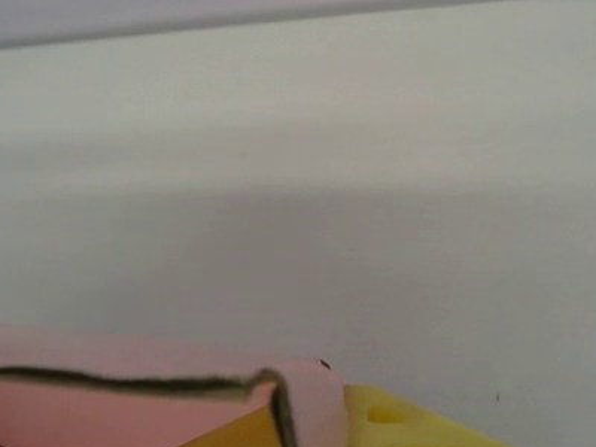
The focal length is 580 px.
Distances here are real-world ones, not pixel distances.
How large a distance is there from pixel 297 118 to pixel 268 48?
0.077 metres

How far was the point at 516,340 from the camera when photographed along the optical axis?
22.6 cm

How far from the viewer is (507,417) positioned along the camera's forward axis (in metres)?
0.210

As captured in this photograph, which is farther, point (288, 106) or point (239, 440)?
point (288, 106)

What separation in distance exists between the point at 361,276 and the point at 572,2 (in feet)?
0.757

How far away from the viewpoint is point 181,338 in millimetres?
262

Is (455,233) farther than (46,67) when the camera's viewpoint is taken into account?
No

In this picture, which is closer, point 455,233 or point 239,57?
point 455,233

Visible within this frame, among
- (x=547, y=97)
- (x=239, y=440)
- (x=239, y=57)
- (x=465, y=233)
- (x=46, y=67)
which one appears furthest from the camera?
(x=46, y=67)

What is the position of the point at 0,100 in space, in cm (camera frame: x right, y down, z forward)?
(-21.1, -8.8, 41.7)

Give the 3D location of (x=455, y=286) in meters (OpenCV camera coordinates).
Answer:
(0.067, 0.027, 0.247)

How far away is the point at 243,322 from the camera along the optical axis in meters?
0.260

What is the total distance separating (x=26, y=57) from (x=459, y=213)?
357 mm

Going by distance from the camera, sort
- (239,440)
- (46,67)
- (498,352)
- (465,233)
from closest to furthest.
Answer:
1. (239,440)
2. (498,352)
3. (465,233)
4. (46,67)

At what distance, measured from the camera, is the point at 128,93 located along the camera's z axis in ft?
1.274

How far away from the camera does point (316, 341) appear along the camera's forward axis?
0.808 feet

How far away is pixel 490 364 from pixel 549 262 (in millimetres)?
53

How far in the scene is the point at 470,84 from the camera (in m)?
0.321

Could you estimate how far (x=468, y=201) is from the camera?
27.2 centimetres

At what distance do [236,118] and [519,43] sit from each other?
174mm

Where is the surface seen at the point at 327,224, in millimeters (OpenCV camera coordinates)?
(14, 0, 283)

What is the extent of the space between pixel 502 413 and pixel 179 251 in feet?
0.544

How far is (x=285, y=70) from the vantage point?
0.365 meters
